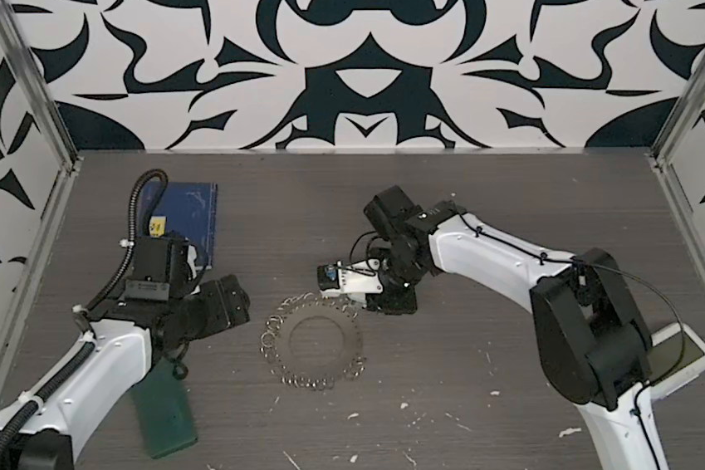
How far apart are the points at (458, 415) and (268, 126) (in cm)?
64.2
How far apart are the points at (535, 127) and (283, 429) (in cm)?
74.8
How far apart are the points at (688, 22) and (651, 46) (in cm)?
6.6
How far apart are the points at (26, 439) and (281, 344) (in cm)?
54.5
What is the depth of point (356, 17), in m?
1.055
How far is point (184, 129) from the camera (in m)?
1.229
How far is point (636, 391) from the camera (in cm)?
61.3
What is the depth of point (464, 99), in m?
1.181
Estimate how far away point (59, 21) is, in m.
1.042
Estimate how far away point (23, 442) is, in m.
0.440
